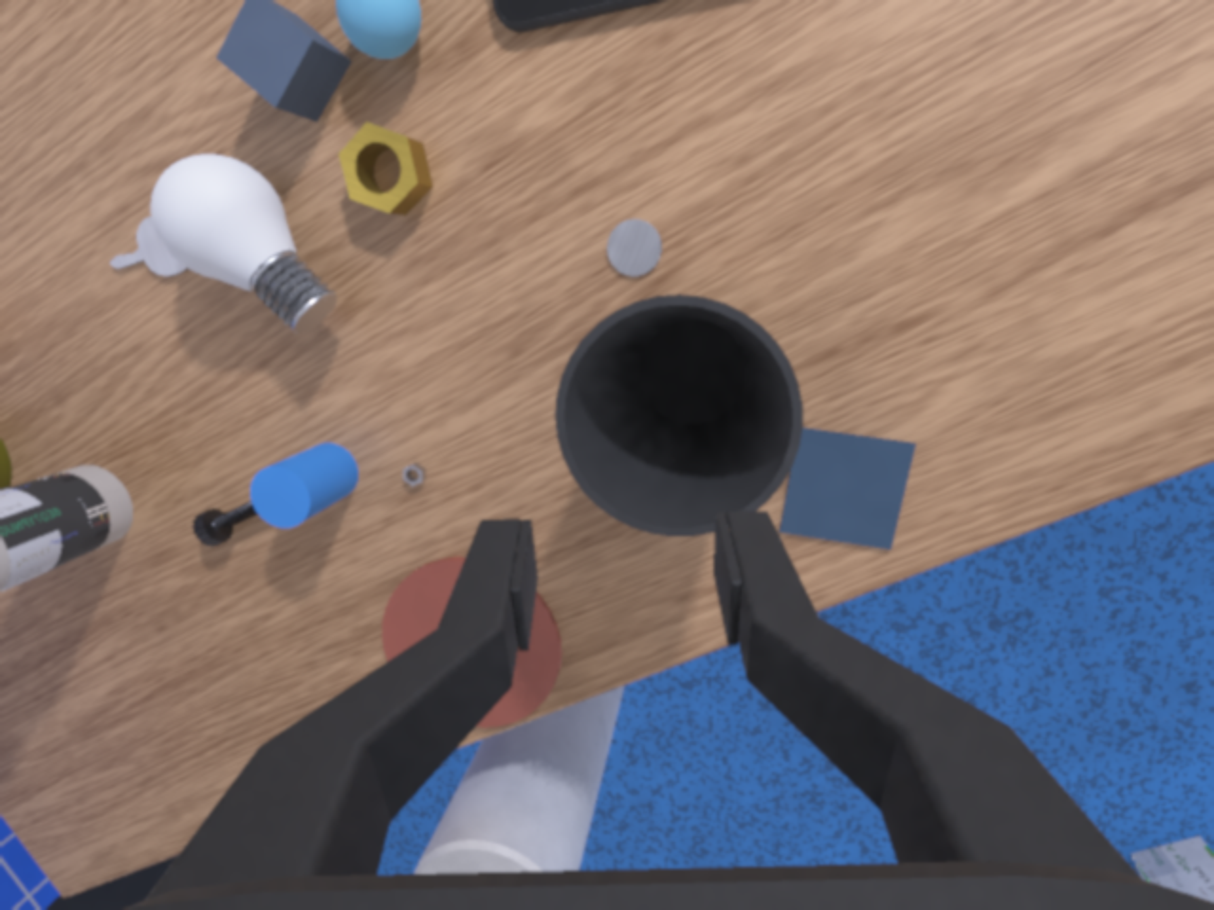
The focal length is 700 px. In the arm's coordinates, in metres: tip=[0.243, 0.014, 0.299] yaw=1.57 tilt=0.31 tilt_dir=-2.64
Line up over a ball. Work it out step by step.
Ball: pixel (380, 25)
Spot straight below the gripper: (689, 369)
Offset right in the picture ≈ -0.118 m
Offset up in the picture ≈ 0.138 m
Picture right, in the arm's axes = (cos(yaw), sin(yaw)) = (cos(1.57), sin(1.57)) = (0.001, 1.000)
Picture up, in the arm's axes = (-sin(yaw), cos(yaw)) = (-1.000, 0.001)
Move = offset right * picture right + offset up * picture up = -0.118 * (0.001, 1.000) + 0.138 * (-1.000, 0.001) = (-0.138, -0.118) m
Target = tip + move = (0.243, 0.014) + (-0.138, -0.118) = (0.105, -0.104) m
Length of the move = sqrt((-0.138)^2 + (-0.118)^2) = 0.182 m
Lined up before the move (within 0.02 m)? 0.182 >= 0.02, so no
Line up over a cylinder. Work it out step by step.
Cylinder: pixel (304, 484)
Spot straight below the gripper: (689, 369)
Offset right in the picture ≈ -0.169 m
Offset up in the picture ≈ -0.044 m
Picture right, in the arm's axes = (cos(yaw), sin(yaw)) = (cos(1.57), sin(1.57)) = (0.001, 1.000)
Picture up, in the arm's axes = (-sin(yaw), cos(yaw)) = (-1.000, 0.001)
Move = offset right * picture right + offset up * picture up = -0.169 * (0.001, 1.000) + (-0.044) * (-1.000, 0.001) = (0.044, -0.169) m
Target = tip + move = (0.243, 0.014) + (0.044, -0.169) = (0.287, -0.155) m
Length of the move = sqrt(0.044^2 + (-0.169)^2) = 0.175 m
Lined up before the move (within 0.02 m)? 0.175 >= 0.02, so no
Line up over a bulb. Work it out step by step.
Bulb: pixel (238, 236)
Spot straight below the gripper: (689, 369)
Offset right in the picture ≈ -0.183 m
Offset up in the picture ≈ 0.063 m
Picture right, in the arm's axes = (cos(yaw), sin(yaw)) = (cos(1.57), sin(1.57)) = (0.001, 1.000)
Picture up, in the arm's axes = (-sin(yaw), cos(yaw)) = (-1.000, 0.001)
Move = offset right * picture right + offset up * picture up = -0.183 * (0.001, 1.000) + 0.063 * (-1.000, 0.001) = (-0.063, -0.183) m
Target = tip + move = (0.243, 0.014) + (-0.063, -0.183) = (0.180, -0.169) m
Length of the move = sqrt((-0.063)^2 + (-0.183)^2) = 0.194 m
Lined up before the move (within 0.02 m)? 0.194 >= 0.02, so no
